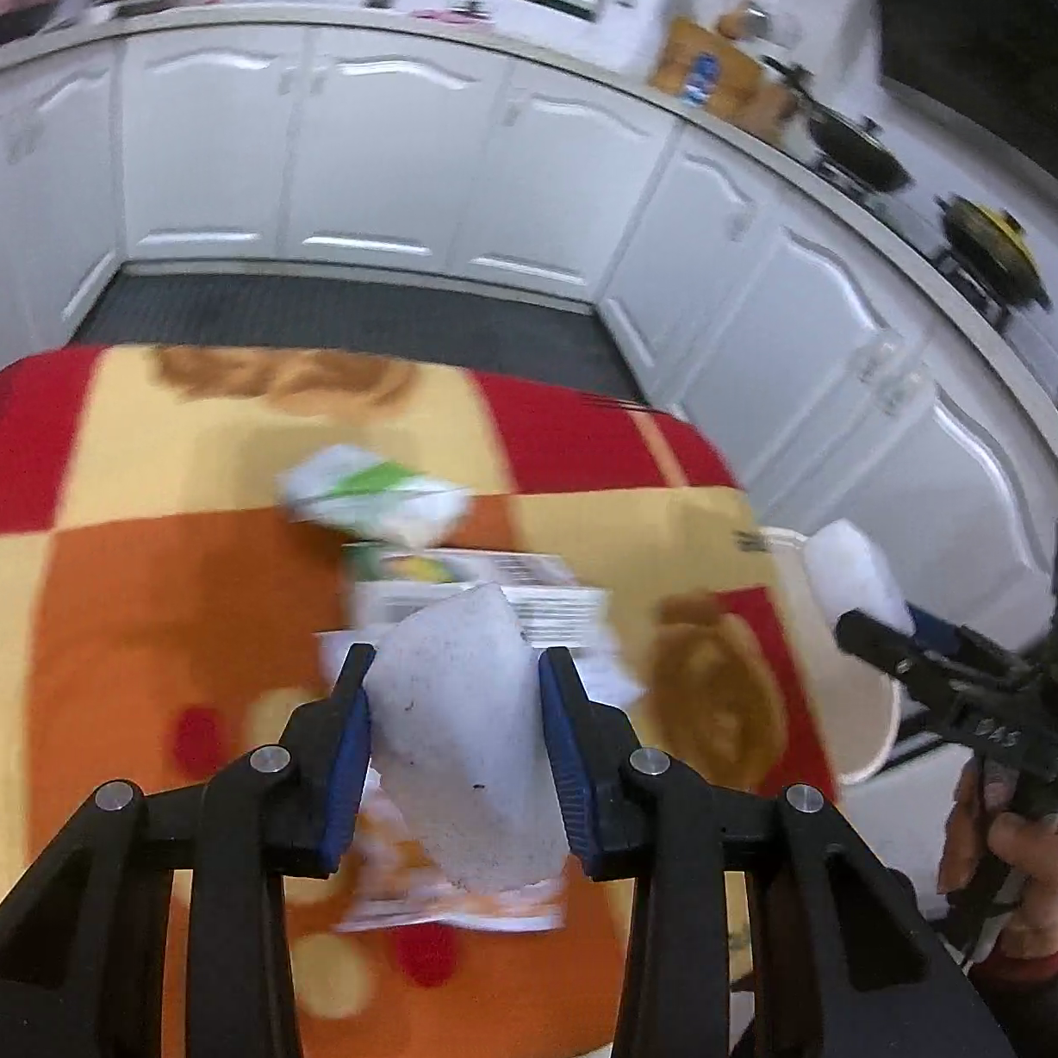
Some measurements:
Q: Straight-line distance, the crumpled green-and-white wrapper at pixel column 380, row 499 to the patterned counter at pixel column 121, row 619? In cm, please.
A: 13.5 centimeters
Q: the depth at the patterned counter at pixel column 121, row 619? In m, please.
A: 0.206 meters
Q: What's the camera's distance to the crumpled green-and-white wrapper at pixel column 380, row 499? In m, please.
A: 0.239 meters
